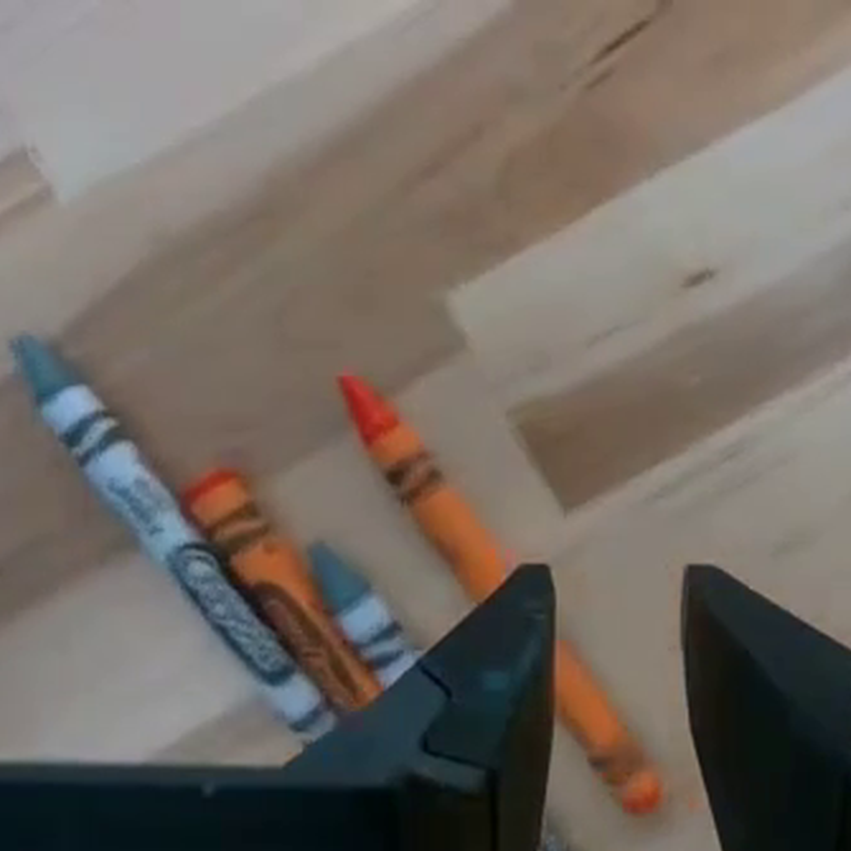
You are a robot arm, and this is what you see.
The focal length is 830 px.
Question: Would a gripper entering from the left border of the photo reach the orange crayon seen at x=268, y=560 sooner than one entering from the right border?
Answer: yes

Question: Which way should a wrist camera swing, left or right, to re-center its view from the blue-grey crayon seen at x=120, y=473 to the orange-red crayon seen at x=440, y=511?
Answer: right

Question: The blue-grey crayon seen at x=120, y=473 would end up on which side, right or left, if the picture were turned through 180°?
Answer: right

Question: Suppose a robot labels objects in order along a horizontal pass, and the orange-red crayon seen at x=440, y=511 gets an earlier label than the orange crayon seen at x=268, y=560. Did it start at the left or right?
Answer: right

